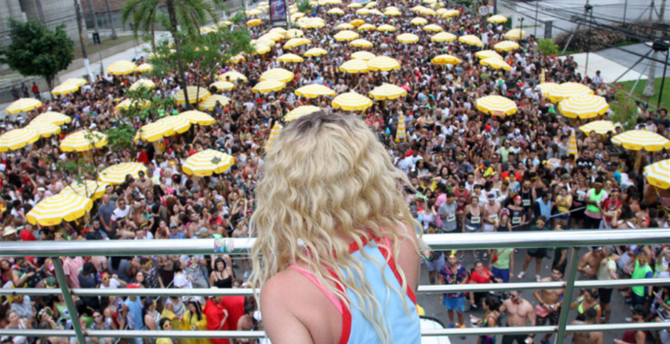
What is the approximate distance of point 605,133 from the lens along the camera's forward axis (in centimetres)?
1229

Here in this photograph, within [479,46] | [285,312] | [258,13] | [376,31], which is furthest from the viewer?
[258,13]

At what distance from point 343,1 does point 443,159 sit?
40.4 meters

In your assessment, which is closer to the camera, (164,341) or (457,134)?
(164,341)

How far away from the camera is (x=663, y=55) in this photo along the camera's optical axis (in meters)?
24.0

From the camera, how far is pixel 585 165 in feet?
32.7

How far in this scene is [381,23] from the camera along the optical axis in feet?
106

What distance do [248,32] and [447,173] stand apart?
15030 millimetres

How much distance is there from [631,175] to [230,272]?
8.28 metres

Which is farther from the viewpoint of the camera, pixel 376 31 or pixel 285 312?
pixel 376 31

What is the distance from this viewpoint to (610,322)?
6746 millimetres

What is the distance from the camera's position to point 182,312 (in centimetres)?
628

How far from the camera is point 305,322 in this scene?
3.89 ft

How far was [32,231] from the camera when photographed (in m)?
9.67

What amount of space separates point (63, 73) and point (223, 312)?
30.9 m

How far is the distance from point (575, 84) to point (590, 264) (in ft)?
31.1

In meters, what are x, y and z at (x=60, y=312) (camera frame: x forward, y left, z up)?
(6.52, 3.56, -1.82)

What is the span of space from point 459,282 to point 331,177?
229 inches

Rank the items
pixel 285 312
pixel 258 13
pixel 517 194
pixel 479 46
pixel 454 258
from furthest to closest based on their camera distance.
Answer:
pixel 258 13, pixel 479 46, pixel 517 194, pixel 454 258, pixel 285 312

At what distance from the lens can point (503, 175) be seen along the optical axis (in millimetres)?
9789

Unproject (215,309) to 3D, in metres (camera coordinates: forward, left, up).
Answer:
(5.83, 1.38, -1.59)

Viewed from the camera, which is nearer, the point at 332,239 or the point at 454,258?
the point at 332,239

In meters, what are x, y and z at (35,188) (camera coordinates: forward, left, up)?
(11.94, 7.09, -0.40)
